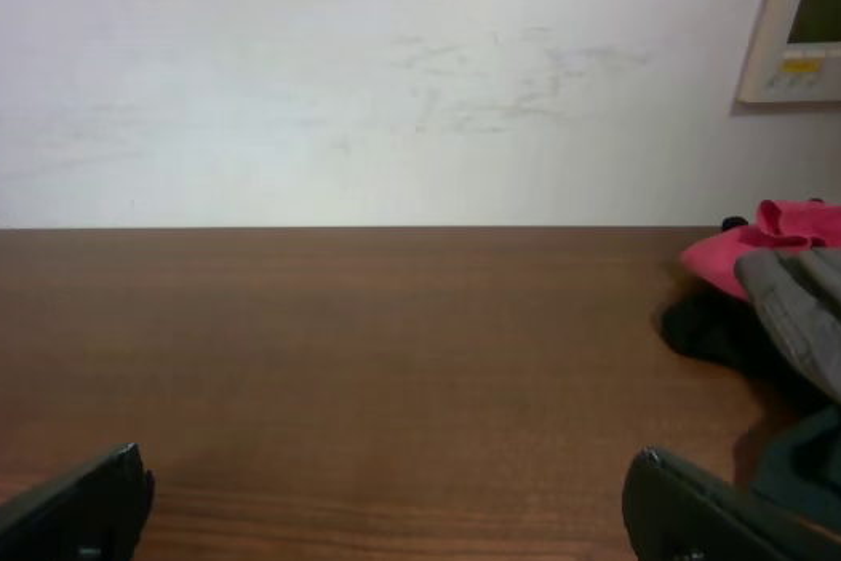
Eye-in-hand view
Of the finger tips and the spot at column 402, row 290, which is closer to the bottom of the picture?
the finger tips

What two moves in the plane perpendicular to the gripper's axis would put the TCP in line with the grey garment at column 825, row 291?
right by 29.5 cm, down by 7.9 cm

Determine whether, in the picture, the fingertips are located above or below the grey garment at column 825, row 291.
below

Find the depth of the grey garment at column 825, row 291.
34.6 cm

